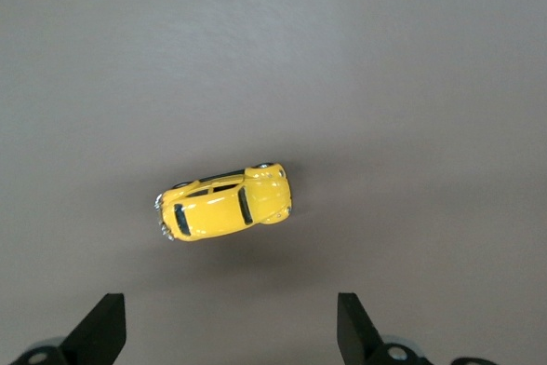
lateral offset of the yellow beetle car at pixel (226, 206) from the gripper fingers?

11 mm to the left

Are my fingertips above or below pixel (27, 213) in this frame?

below

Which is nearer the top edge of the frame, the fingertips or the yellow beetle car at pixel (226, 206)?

the yellow beetle car at pixel (226, 206)

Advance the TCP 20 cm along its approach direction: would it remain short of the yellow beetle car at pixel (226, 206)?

nope

